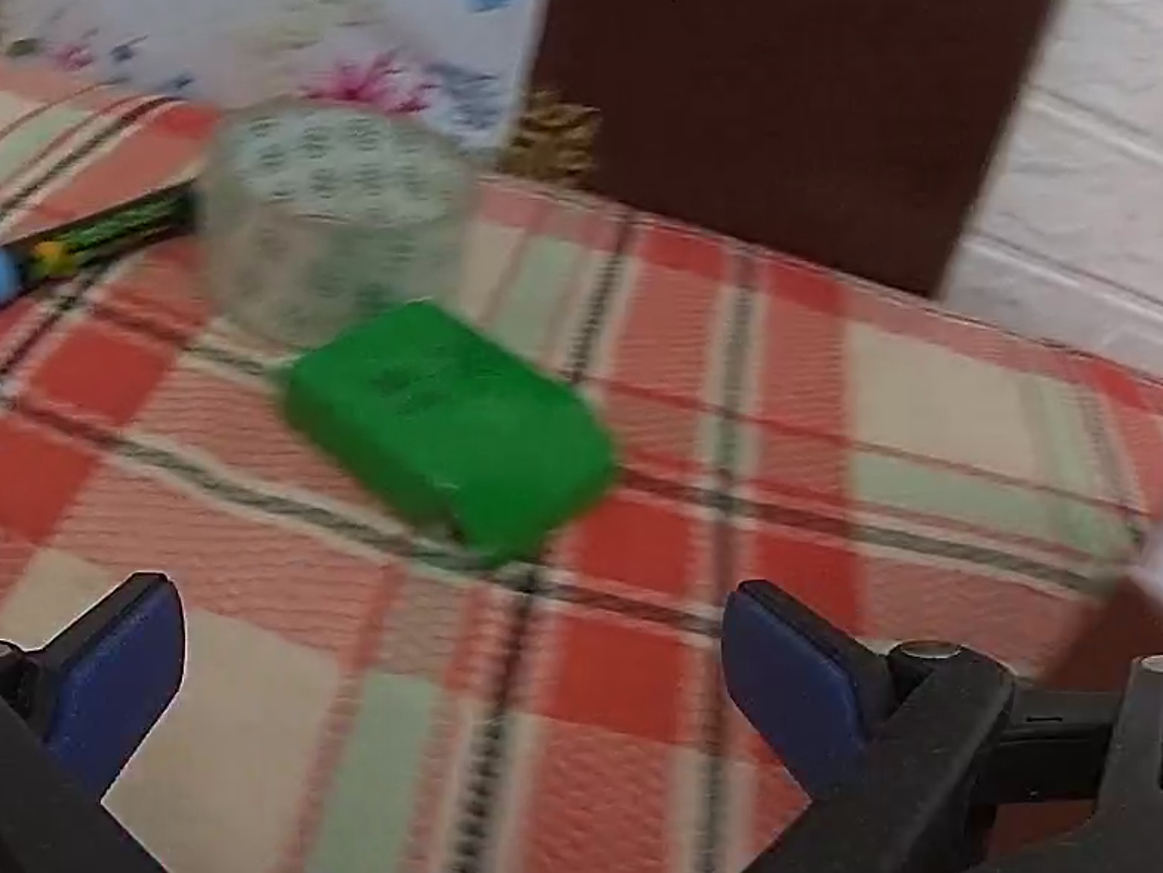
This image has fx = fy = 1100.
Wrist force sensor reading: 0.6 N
- Guess how far the item at 9,282 is from the lens. Use mm.
- 307 mm
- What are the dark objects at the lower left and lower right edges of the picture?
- Gripper fingers
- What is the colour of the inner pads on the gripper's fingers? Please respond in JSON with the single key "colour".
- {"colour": "blue"}
- 60 mm of clearance, enough for the green box at 454,423? True or false?
- false
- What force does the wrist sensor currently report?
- The wrist sensor reports a force of 0.6 N.
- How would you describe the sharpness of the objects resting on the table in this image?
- Somewhat blurry
